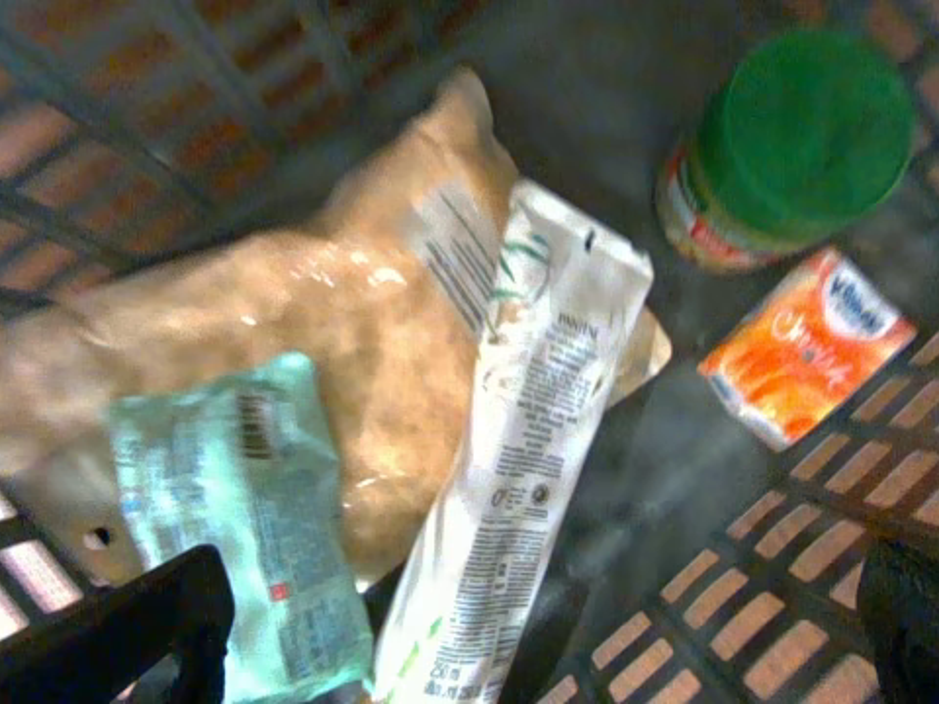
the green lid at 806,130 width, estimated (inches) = 2.8
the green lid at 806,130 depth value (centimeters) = 20.7
